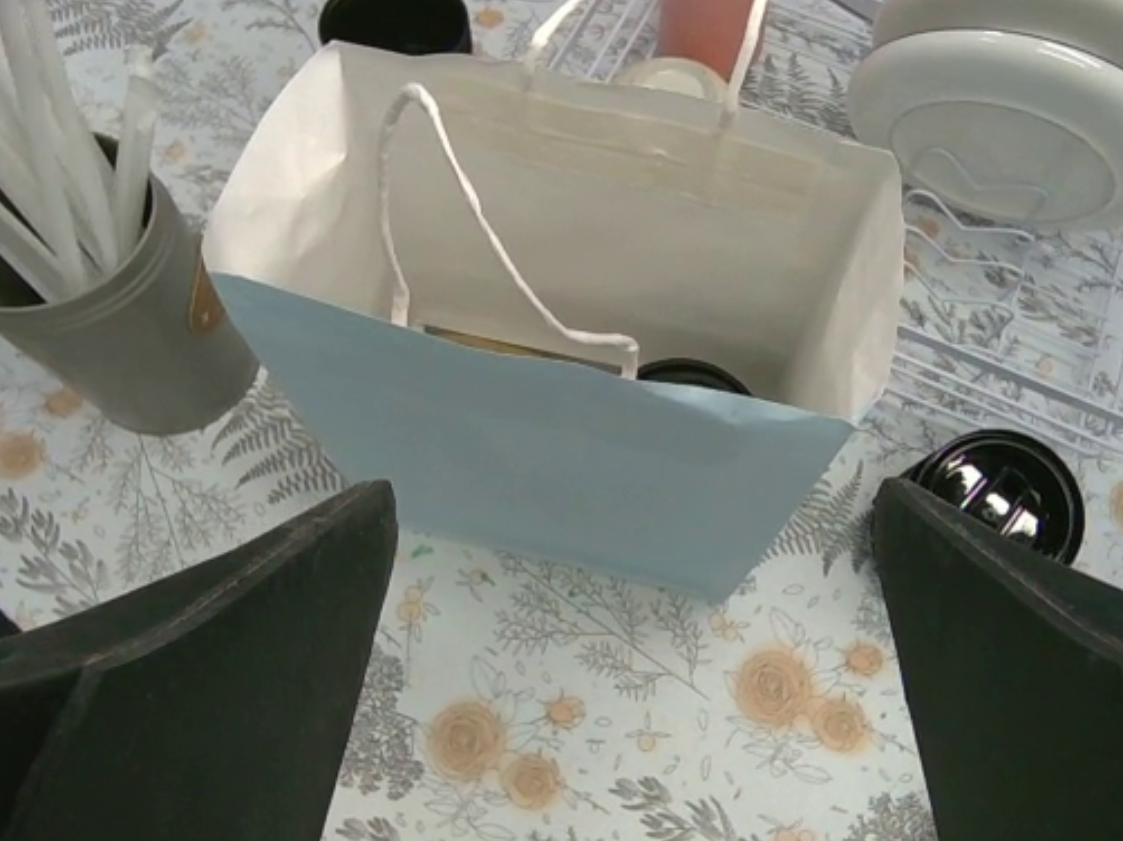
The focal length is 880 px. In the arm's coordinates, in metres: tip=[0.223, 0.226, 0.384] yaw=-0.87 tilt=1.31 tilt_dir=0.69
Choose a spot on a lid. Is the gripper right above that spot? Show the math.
Lid: pixel (1005, 479)
Spot straight below the gripper: (602, 709)
Gap right in the picture: about 0.214 m
Gap up in the picture: about 0.113 m
Picture right, in the arm's axes = (cos(yaw), sin(yaw)) = (cos(-0.87), sin(-0.87)) = (0.645, -0.764)
Picture up, in the arm's axes = (-sin(yaw), cos(yaw)) = (0.764, 0.645)
Move = gap right * picture right + gap up * picture up = 0.214 * (0.645, -0.764) + 0.113 * (0.764, 0.645) = (0.224, -0.091) m
Goal = tip + move = (0.223, 0.226) + (0.224, -0.091) = (0.447, 0.135) m
Distance to move = sqrt(0.224^2 + (-0.091)^2) = 0.242 m
Lined up (within 0.02 m)? 0.242 >= 0.02, so no
